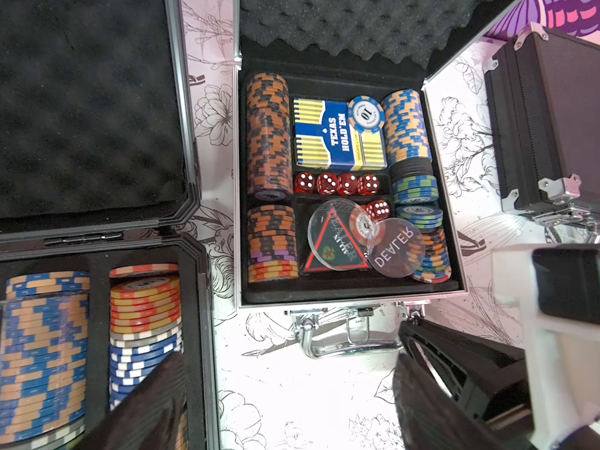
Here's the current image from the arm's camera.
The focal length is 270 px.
* **the spot at pixel (132, 51)–the spot at pixel (132, 138) distance (cm):** 5
* **the spot at pixel (136, 153) / the spot at pixel (31, 296) distance (cm):** 9
* **the spot at pixel (336, 7) to the spot at pixel (118, 298) dist (cm):** 24
